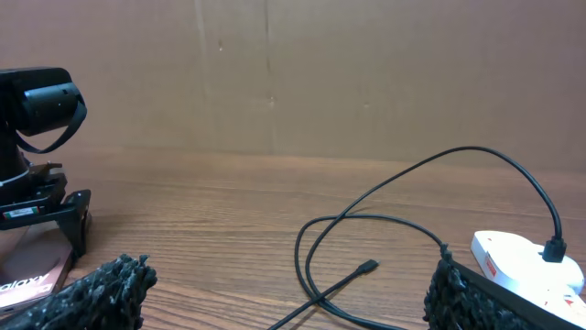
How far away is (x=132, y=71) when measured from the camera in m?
0.653

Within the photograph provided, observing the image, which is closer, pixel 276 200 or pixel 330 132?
pixel 276 200

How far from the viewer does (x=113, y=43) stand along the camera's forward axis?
0.635m

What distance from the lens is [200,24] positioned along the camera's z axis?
583 mm

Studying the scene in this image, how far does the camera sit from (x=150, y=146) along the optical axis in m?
0.720

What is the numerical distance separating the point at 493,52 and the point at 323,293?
490 mm

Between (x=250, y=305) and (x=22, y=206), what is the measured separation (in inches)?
10.26

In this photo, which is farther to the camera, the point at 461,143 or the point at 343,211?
the point at 461,143

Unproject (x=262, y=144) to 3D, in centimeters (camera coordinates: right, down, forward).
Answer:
(-6.2, -4.3, 65.8)

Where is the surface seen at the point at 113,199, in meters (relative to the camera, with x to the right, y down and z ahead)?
(-0.301, 0.061, 0.505)

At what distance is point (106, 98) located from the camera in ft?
2.273

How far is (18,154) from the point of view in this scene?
31.6 cm

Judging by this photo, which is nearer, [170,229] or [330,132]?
[170,229]

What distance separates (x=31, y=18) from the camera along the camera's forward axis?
25.60 inches

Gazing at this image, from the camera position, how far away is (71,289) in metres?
0.070

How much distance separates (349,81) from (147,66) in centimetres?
43.1

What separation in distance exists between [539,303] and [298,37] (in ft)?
1.676
